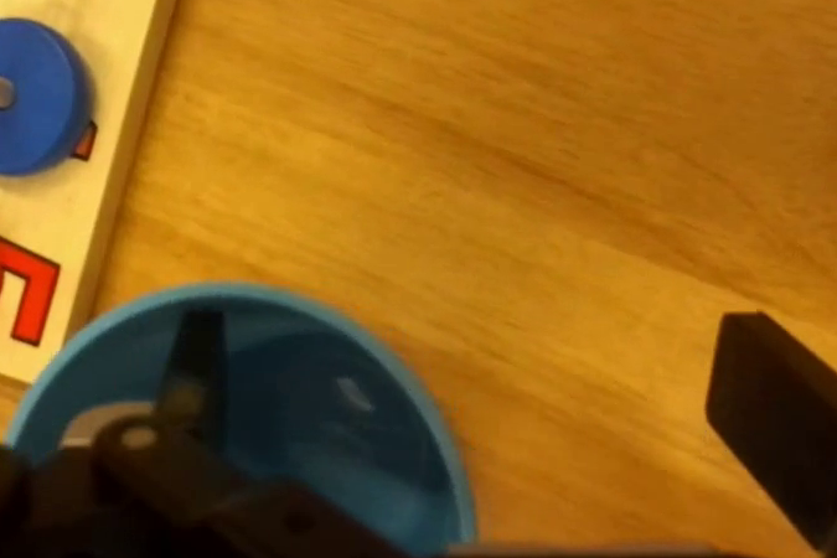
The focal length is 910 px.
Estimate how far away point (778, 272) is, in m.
0.20
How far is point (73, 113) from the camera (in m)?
0.22
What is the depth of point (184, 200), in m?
0.23
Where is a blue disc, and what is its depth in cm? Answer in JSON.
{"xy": [15, 140], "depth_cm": 22.0}
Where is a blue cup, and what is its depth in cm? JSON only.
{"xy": [335, 419], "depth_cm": 21.6}
